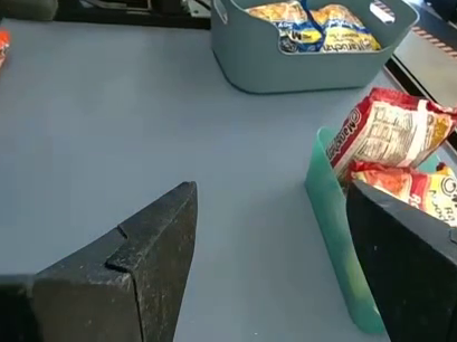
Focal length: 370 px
Q1. tcp to the red-and-yellow packet located at x=431, y=191 along the approach axis, how far
Report lengths in centimetres. Digits only.
A1. 19.0

Q2. tcp to the teal bin located at x=263, y=69 along the approach axis, how far
Report lengths in centimetres. Digits only.
A2. 37.8

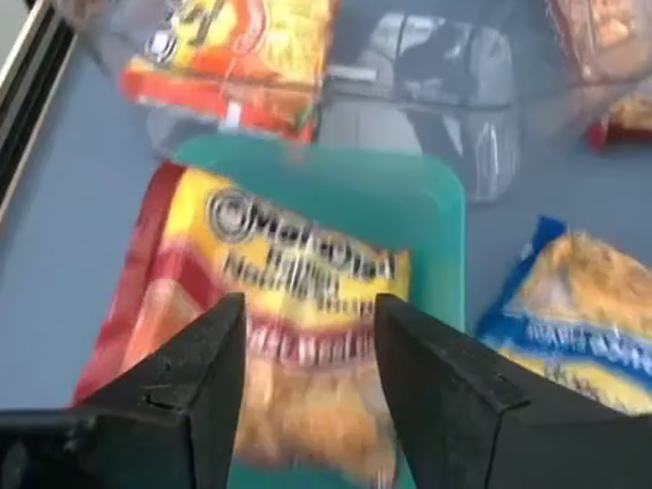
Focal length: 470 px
Q3. tcp to the red-and-yellow noodle packet located at x=229, y=64 along the approach axis, how far
Report lengths in centimetres. Digits only.
A3. 17.4

Q4. tcp to the red ramen packet located at x=220, y=243 along the approach axis, how far
Report lengths in centimetres. Digits only.
A4. 7.8

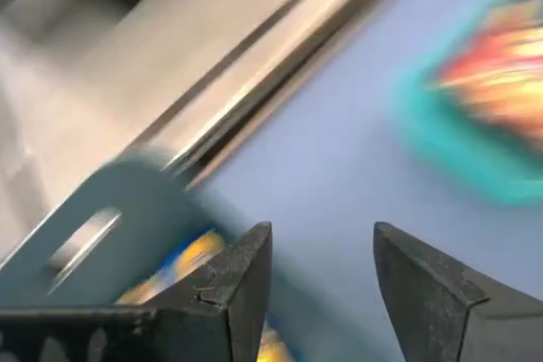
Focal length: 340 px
Q5. tcp to the teal bin located at x=485, y=158 along the approach axis, how far
Report lengths in centimetres. Digits only.
A5. 15.2

